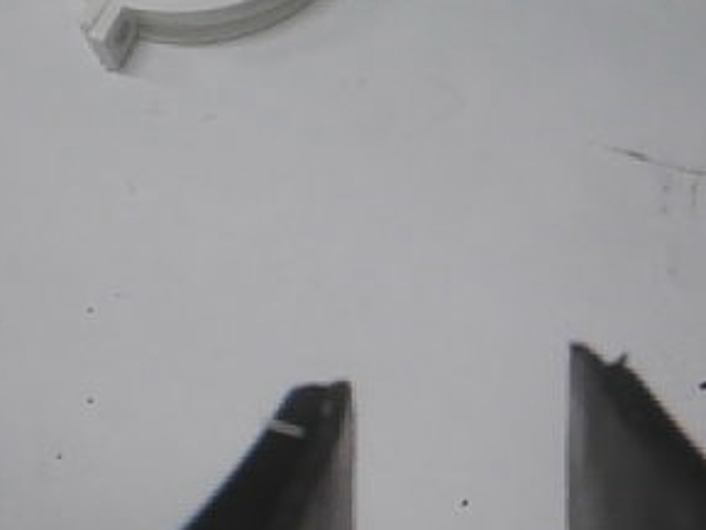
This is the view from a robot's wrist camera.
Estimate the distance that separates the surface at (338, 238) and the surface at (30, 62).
Approx. 5.1 inches

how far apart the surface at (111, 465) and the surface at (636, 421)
Approx. 11.6 inches

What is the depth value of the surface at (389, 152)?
Approx. 16.1 inches

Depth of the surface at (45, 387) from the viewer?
Approx. 15.2 inches

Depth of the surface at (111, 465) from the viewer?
Approx. 14.8 inches

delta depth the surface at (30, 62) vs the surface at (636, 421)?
Approx. 12.9 inches

